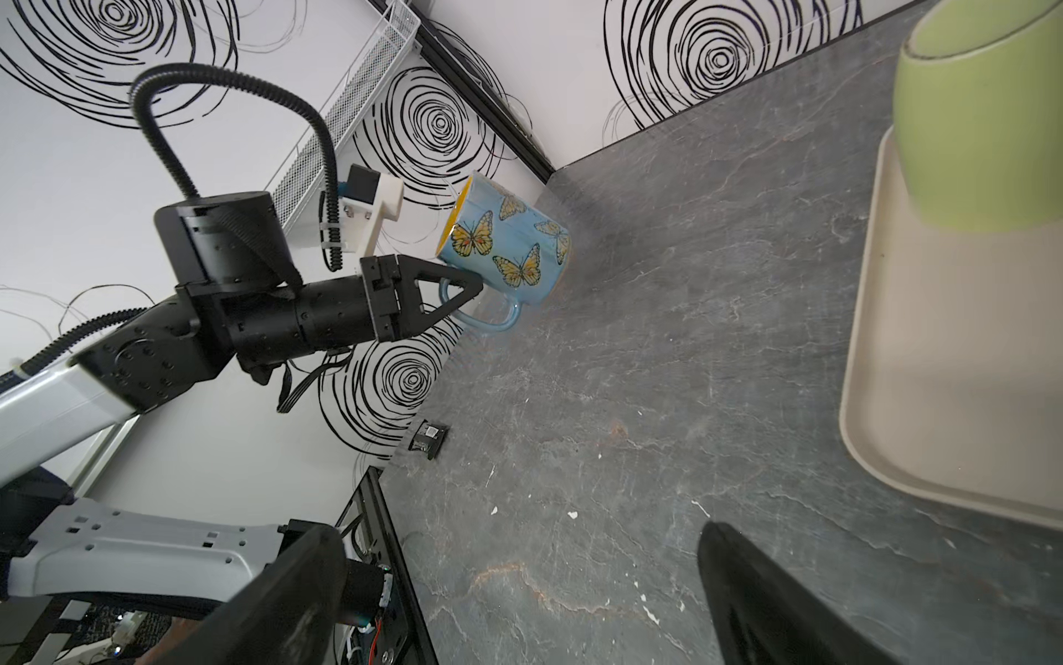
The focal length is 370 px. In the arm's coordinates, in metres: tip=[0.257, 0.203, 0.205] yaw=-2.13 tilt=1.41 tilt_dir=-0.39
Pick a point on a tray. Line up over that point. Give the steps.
Tray: at (950, 419)
Going straight down, the gripper lands: below the image
Error right in the image: about 0.112 m
Error up in the image: about 0.078 m
Image right, in the arm's axes = (cos(yaw), sin(yaw)) = (cos(-2.13), sin(-2.13)) = (-0.531, -0.848)
Image up, in the arm's axes = (-sin(yaw), cos(yaw)) = (0.848, -0.531)
Move = error right * image right + error up * image up = 0.112 * (-0.531, -0.848) + 0.078 * (0.848, -0.531) = (0.007, -0.136) m
New position = tip + move = (0.257, 0.203) + (0.007, -0.136) = (0.264, 0.067) m
Length of the move = sqrt(0.007^2 + (-0.136)^2) = 0.136 m
Lined up already (within 0.02 m)? 0.136 >= 0.02, so no
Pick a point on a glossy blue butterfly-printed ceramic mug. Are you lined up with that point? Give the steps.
Glossy blue butterfly-printed ceramic mug: at (504, 241)
Going straight down, the gripper lands: below the image
Error right in the image: about -0.056 m
Error up in the image: about 0.268 m
Image right, in the arm's axes = (cos(yaw), sin(yaw)) = (cos(-2.13), sin(-2.13)) = (-0.531, -0.848)
Image up, in the arm's axes = (-sin(yaw), cos(yaw)) = (0.848, -0.531)
Move = error right * image right + error up * image up = -0.056 * (-0.531, -0.848) + 0.268 * (0.848, -0.531) = (0.257, -0.095) m
New position = tip + move = (0.257, 0.203) + (0.257, -0.095) = (0.514, 0.108) m
Length of the move = sqrt(0.257^2 + (-0.095)^2) = 0.274 m
Lined up (within 0.02 m)? 0.274 >= 0.02, so no
